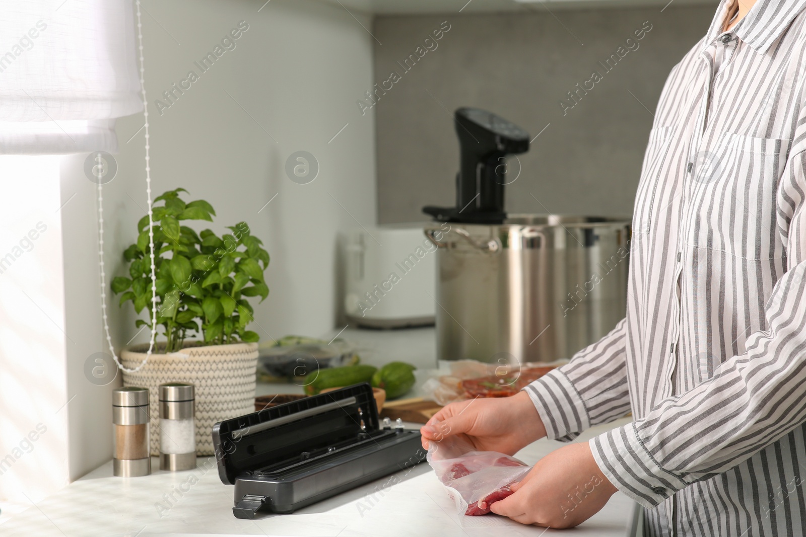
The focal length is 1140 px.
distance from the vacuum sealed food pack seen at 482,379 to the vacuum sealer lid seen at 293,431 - 0.4 meters
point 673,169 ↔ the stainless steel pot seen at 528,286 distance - 0.7 meters
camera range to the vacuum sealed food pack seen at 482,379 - 1.8 meters
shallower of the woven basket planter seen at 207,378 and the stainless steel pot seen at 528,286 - the woven basket planter
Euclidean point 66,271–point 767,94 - 0.9 meters
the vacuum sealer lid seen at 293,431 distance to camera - 1.5 meters
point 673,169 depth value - 1.3 meters
